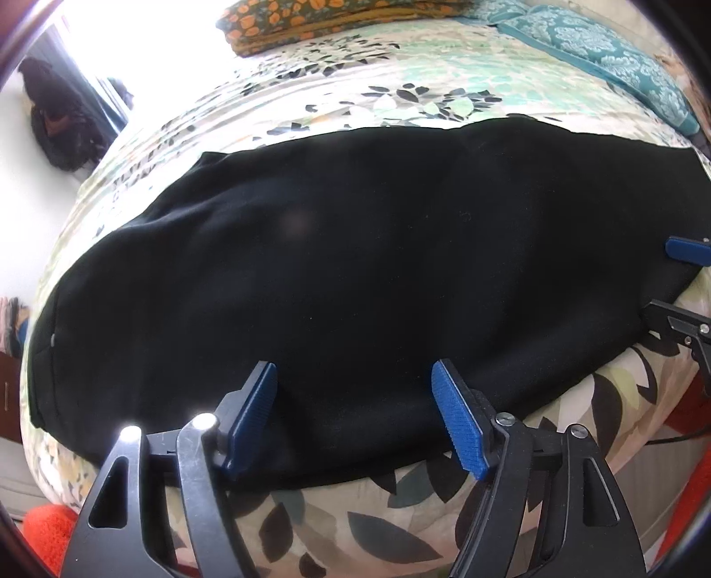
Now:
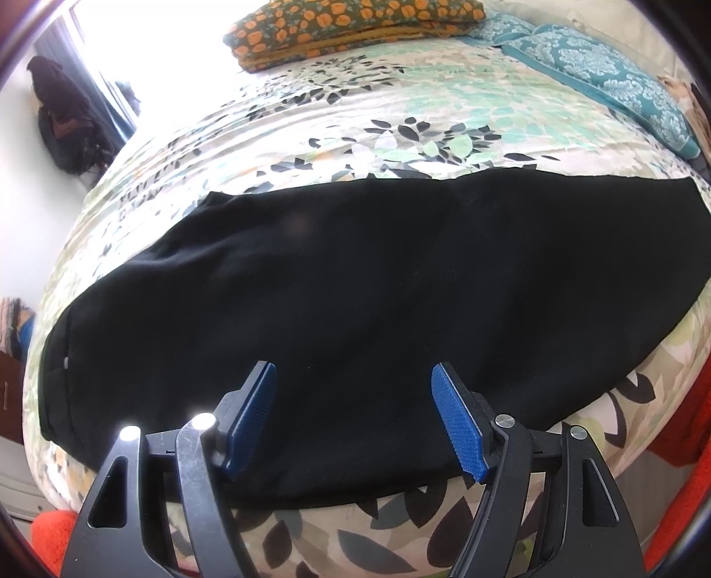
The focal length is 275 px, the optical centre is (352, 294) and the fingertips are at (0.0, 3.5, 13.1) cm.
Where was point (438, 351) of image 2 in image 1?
[451, 302]
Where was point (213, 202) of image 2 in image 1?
[206, 162]
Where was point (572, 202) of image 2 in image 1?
[580, 153]
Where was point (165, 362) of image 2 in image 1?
[151, 326]
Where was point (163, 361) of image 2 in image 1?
[149, 325]
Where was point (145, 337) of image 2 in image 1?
[130, 301]
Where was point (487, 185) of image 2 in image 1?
[494, 132]
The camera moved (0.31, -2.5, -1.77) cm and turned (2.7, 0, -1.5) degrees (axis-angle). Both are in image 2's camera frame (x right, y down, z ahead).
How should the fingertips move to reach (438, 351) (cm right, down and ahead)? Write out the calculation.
Match in image 1: (451, 302)
Lens distortion: too large to triangulate
Depth by eye ≈ 13.9 cm
Right of the camera ≈ 4.6 cm
Down from the camera ≈ 3.1 cm
From the fingertips = (right, down, depth) - fingertips = (4.6, 3.1, 13.9) - (0.0, 3.5, 13.1) = (4.6, -0.4, 0.8) cm
Is that point where the fingertips would close? maybe
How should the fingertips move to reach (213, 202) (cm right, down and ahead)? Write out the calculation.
Match in image 1: (206, 162)
Lens distortion: too large to triangulate
Depth by eye ≈ 21.6 cm
Right of the camera ≈ -12.5 cm
Down from the camera ≈ -8.2 cm
From the fingertips = (right, down, depth) - fingertips = (-12.5, -8.2, 21.6) - (0.0, 3.5, 13.1) = (-12.5, -11.7, 8.5) cm
Is that point where the fingertips would close? no
